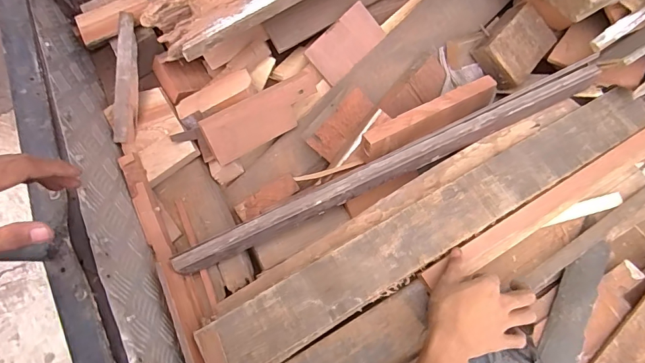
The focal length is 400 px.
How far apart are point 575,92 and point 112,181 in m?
0.712

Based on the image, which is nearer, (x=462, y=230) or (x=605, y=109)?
(x=462, y=230)

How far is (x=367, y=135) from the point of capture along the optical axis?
583 millimetres

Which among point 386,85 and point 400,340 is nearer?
point 400,340

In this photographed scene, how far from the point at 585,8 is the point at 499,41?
11.9 centimetres

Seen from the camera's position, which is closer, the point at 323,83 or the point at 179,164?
the point at 179,164

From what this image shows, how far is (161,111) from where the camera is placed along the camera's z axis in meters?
0.659

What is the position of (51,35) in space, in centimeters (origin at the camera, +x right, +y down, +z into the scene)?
(-41.3, -22.2, 61.4)

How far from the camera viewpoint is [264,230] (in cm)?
55.6

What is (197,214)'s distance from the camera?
0.616 metres

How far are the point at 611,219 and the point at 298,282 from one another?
456 mm

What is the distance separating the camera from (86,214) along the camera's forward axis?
0.495 meters

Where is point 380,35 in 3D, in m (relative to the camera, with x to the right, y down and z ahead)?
(0.100, -0.250, 0.690)

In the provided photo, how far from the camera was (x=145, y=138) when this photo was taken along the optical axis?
2.137 feet

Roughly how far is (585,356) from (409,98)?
44.1 cm

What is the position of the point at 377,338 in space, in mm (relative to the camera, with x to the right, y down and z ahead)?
(71, 200, 514)

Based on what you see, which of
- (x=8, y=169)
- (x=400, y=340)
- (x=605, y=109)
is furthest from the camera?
(x=605, y=109)

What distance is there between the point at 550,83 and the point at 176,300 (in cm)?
61.2

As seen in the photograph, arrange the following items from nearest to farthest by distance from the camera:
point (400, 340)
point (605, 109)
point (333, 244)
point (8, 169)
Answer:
1. point (8, 169)
2. point (400, 340)
3. point (333, 244)
4. point (605, 109)

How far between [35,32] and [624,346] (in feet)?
2.934

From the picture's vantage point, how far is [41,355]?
4.471ft

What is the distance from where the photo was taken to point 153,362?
17.93 inches

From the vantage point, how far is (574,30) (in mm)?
681
